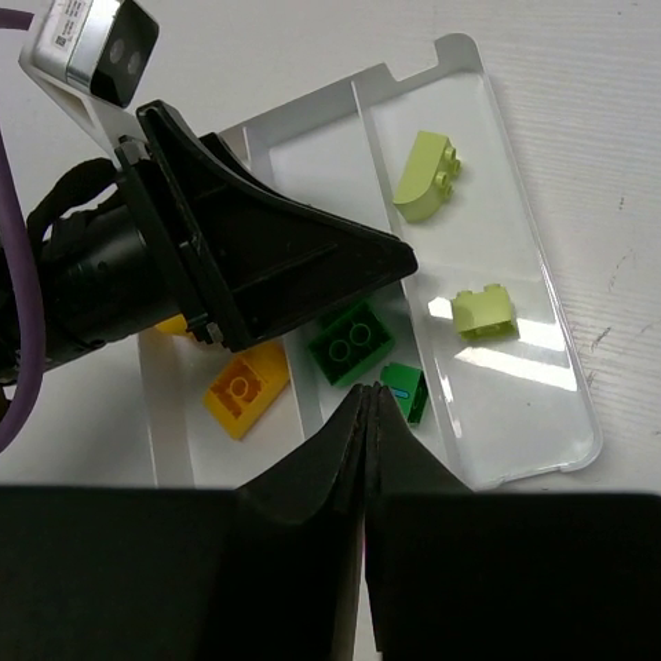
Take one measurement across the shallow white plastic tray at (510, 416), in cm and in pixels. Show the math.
Actual span ≈ 26.9 cm
Edges: (343, 79), (510, 479)
Span in the image = √((510 - 343)² + (479 - 79)²) = 433 px
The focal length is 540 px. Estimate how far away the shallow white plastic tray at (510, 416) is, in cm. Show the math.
Distance = focal length × actual span / span in the image = 540 × 26.9 / 433 = 33.5 cm
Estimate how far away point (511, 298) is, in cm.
32.3
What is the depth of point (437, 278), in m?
0.34
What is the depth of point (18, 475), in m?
0.41
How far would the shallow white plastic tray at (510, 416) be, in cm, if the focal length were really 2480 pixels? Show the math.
Distance = focal length × actual span / span in the image = 2480 × 26.9 / 433 = 154.1 cm
